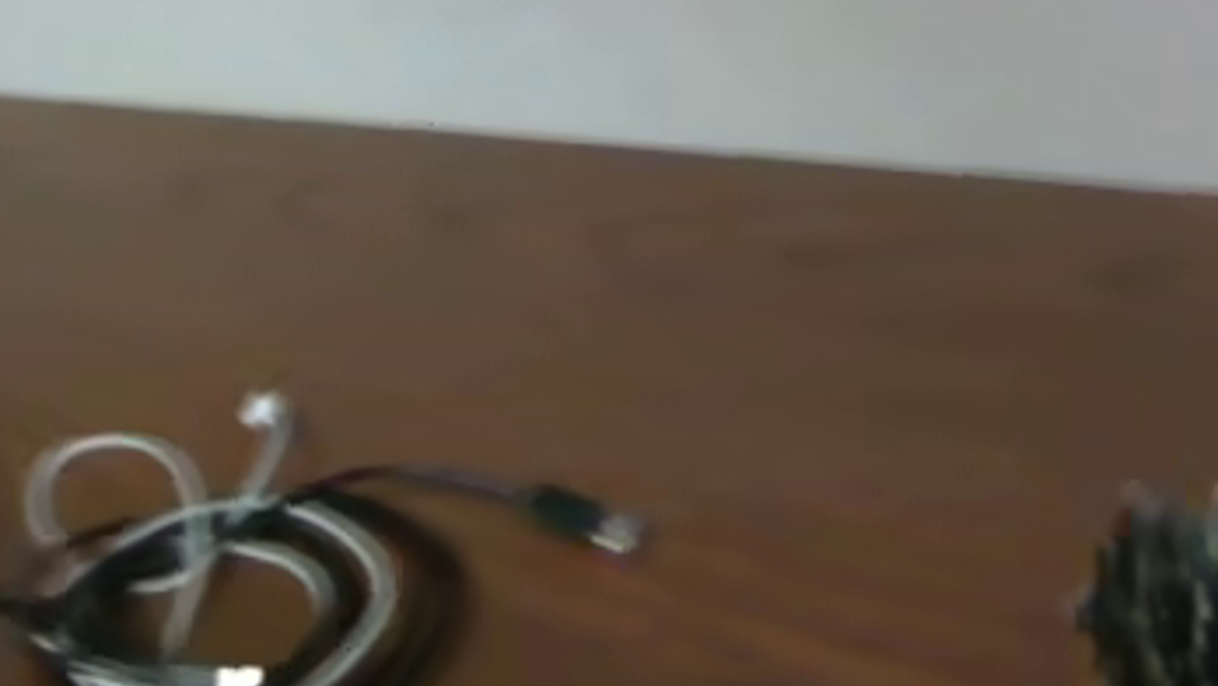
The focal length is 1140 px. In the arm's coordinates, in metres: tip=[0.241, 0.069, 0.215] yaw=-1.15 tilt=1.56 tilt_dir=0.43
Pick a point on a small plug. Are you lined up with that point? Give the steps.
Small plug: pixel (572, 516)
Where the gripper would land if lowered straight down: below the image
Gap right in the image ≈ -0.008 m
Gap up in the image ≈ 0.250 m
Image right, in the arm's axes = (cos(yaw), sin(yaw)) = (cos(-1.15), sin(-1.15)) = (0.408, -0.913)
Image up, in the arm's axes = (-sin(yaw), cos(yaw)) = (0.913, 0.408)
Move = gap right × image right + gap up × image up = -0.008 × (0.408, -0.913) + 0.250 × (0.913, 0.408) = (0.225, 0.109) m
New position = tip + move = (0.241, 0.069) + (0.225, 0.109) = (0.466, 0.178) m
Length of the move = √(0.225² + 0.109²) = 0.250 m
Lined up (within 0.02 m)? 0.250 ≥ 0.02, so no
